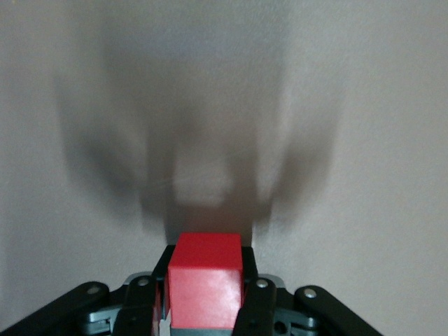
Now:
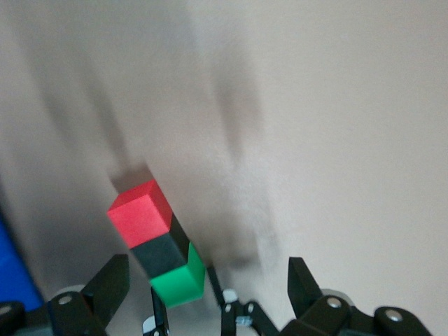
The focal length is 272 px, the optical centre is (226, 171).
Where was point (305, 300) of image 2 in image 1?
on the gripper
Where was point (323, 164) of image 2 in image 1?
[433, 283]
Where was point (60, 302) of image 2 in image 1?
on the gripper
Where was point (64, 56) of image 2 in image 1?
[118, 24]
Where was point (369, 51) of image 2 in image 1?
out of view
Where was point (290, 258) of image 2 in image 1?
on the gripper
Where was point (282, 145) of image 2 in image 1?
[387, 243]
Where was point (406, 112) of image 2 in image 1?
out of view
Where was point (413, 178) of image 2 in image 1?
out of view
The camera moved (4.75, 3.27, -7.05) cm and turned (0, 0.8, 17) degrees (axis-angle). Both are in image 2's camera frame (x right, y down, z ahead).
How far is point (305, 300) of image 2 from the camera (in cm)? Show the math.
Match in image 1: it moves with the camera, so can't triangulate
Depth by eye ~ 11.7 cm
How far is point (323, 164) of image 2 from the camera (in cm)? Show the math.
Match in image 1: (433, 283)
Lens distortion: small
Without the rotation = (433, 283) rotated by (0, -0.8, -17) degrees = (450, 218)
Disparity in x = 450 - 323 = 127 px
Pixels from centre = 450 - 226 = 224 px
Depth = (focal length * move right - pixels from centre * move ahead) / disparity = (272 * 4.75 - 224 * (-7.05)) / 127 = (1292 - (-1579.2)) / 127 = 2871.2 / 127 = 22.6 cm
